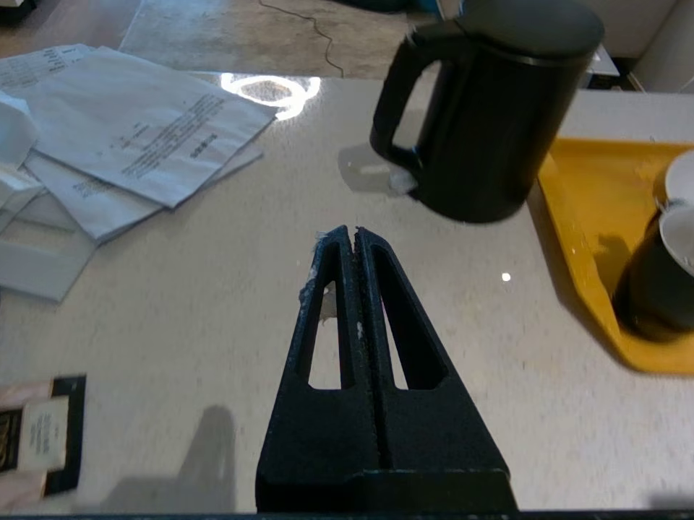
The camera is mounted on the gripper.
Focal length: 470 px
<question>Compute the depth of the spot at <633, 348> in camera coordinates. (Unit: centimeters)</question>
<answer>42.7 centimeters</answer>
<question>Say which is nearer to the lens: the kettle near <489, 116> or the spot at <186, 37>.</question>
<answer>The kettle near <489, 116></answer>
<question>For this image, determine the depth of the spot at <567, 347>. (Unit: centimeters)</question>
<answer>42.6 centimeters</answer>
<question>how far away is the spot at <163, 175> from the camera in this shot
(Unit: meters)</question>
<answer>0.489 meters</answer>
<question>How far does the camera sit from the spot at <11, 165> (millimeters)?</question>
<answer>465 millimeters</answer>
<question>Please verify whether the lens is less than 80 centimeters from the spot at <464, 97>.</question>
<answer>Yes</answer>
